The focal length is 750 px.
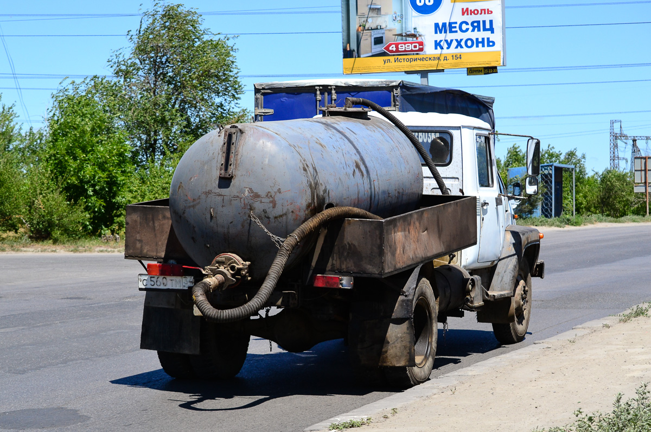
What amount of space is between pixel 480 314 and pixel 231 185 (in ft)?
14.3

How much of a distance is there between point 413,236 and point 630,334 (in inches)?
146

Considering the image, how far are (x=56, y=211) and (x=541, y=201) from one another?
97.6 feet

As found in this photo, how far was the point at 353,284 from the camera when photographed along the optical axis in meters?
6.02

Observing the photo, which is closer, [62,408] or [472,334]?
[62,408]

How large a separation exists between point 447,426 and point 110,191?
83.3ft

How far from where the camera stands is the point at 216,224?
18.5 feet

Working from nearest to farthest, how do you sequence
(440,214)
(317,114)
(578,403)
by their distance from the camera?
(578,403) < (440,214) < (317,114)

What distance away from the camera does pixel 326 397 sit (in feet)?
21.0

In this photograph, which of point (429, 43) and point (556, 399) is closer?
point (556, 399)

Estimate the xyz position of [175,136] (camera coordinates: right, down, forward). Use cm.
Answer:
(-708, -375, 3531)

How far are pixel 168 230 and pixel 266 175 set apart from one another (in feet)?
4.87

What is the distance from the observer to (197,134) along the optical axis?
3597cm

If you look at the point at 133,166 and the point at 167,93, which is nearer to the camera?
the point at 133,166

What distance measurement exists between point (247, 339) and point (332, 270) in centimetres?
180

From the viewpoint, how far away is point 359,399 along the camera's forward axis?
20.6ft

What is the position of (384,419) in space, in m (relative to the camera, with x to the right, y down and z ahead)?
(0.41, 1.40, 5.16)

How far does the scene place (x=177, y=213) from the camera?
19.4 feet

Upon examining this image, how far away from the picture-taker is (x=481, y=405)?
17.6 ft

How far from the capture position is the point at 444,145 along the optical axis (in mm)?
8352

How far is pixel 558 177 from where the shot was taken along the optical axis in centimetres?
4781

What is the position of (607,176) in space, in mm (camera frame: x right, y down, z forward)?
(20620, -2878, 54719)

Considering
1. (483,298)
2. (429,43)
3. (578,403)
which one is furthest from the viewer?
(429,43)
